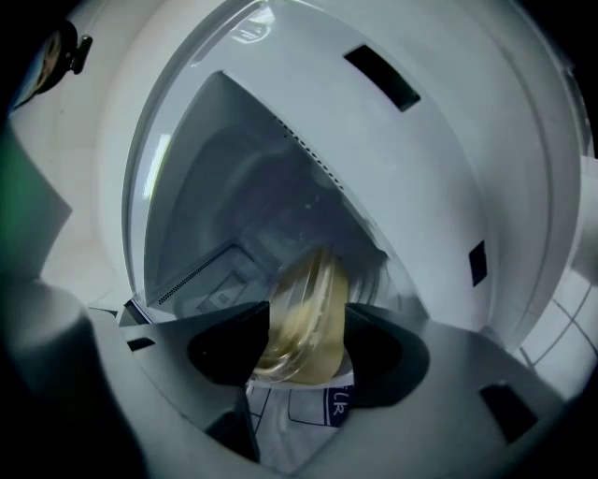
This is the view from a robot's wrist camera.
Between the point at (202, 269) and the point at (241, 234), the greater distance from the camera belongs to the point at (241, 234).
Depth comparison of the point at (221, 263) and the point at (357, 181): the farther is the point at (221, 263).
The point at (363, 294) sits 13 cm from the camera.
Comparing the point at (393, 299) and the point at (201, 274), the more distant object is the point at (201, 274).
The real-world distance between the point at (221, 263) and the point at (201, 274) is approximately 6 cm.
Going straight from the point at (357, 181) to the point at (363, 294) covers 13 cm.
